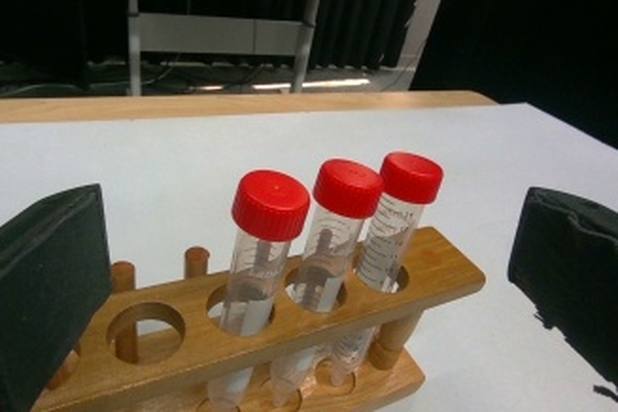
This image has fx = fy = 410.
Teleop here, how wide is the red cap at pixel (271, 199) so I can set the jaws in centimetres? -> 1.9 cm.
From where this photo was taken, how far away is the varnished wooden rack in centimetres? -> 12.1 cm.
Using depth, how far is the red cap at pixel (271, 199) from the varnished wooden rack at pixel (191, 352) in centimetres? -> 5.3 cm.
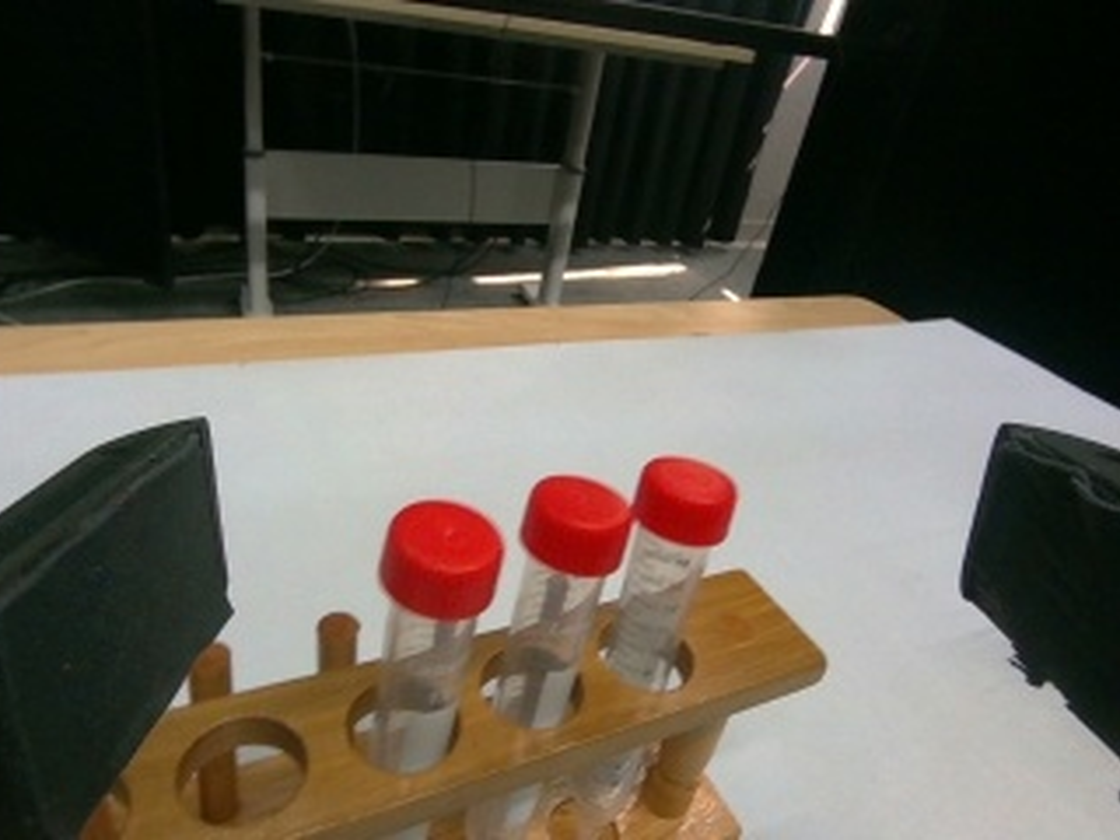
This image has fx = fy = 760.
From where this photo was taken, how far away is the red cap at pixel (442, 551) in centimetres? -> 12.8 cm.
